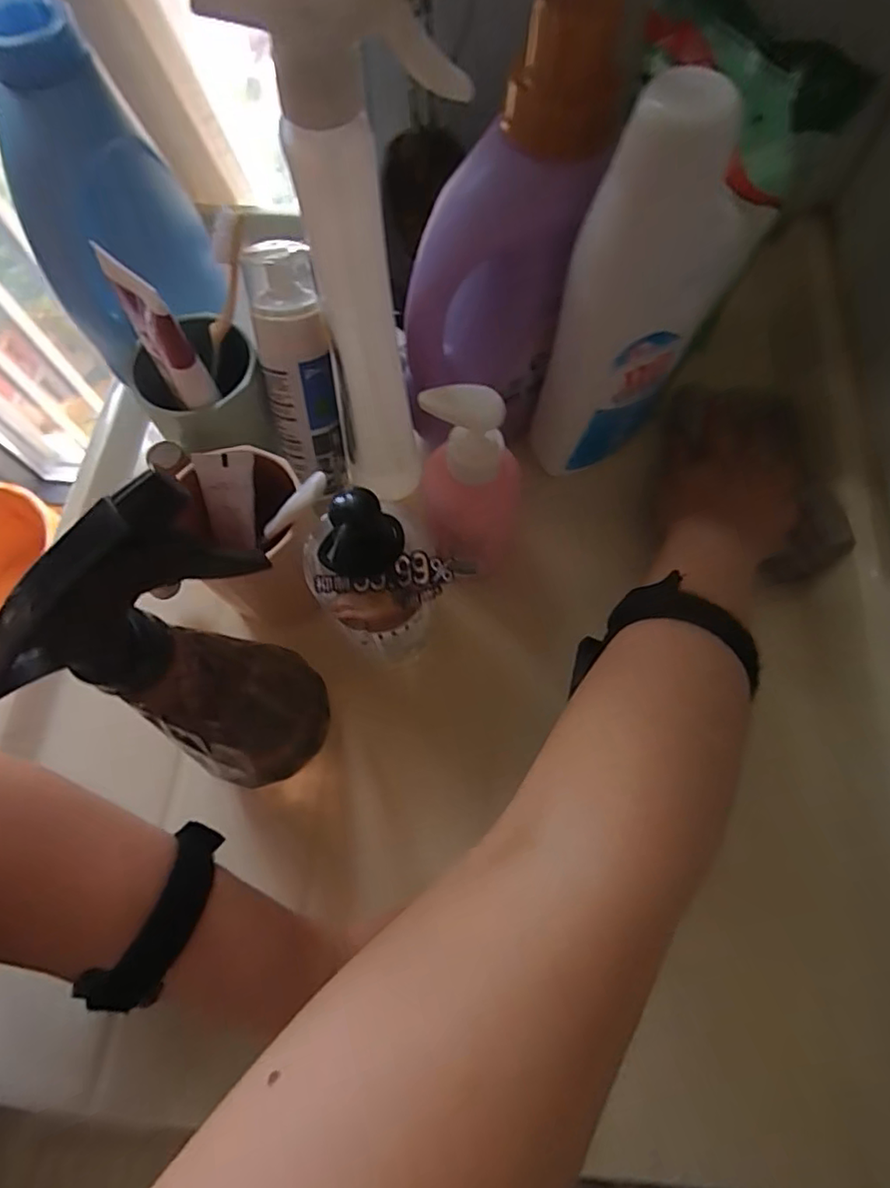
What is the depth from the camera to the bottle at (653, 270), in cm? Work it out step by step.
Opposite edges: (730, 81), (555, 476)
True size across the view ≈ 25.3 cm
Size in pixels = sqrt((730 - 555)^2 + (476 - 81)^2) = 432 px
Focal length ≈ 570 px
Depth = focal length * true size / size in pixels = 570 * 25.3 / 432 = 33.4 cm
